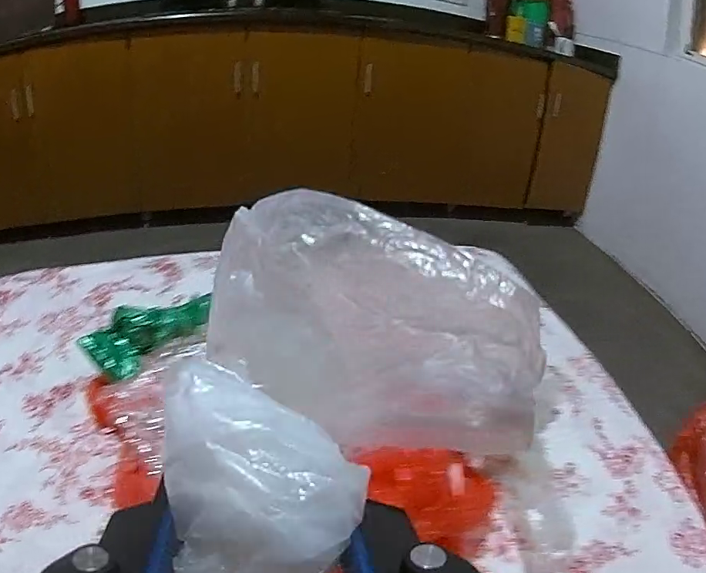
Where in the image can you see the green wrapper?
[140,345]

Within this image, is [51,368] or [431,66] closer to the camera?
[51,368]

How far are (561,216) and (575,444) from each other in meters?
2.079

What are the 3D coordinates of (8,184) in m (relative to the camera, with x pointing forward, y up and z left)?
(1.316, 0.411, 1.173)

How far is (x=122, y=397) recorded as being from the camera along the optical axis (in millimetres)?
208

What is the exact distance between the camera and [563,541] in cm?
22.5

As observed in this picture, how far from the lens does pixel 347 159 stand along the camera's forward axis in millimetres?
1671

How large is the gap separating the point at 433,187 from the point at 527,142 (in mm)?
464

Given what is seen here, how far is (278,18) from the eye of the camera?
1.351 metres

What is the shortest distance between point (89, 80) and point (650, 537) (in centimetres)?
166.6

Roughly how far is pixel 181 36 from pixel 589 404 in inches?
58.26

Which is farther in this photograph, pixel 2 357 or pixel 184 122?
pixel 184 122

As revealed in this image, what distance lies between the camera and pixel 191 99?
140.3 centimetres

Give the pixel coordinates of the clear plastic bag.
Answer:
(263,476)

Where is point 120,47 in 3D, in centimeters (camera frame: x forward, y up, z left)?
(123.6, 79.3, 68.2)

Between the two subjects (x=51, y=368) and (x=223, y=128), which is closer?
(x=51, y=368)

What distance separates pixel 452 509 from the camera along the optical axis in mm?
192

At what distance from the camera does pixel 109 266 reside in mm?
413

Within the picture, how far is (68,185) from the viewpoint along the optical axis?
1.406 metres
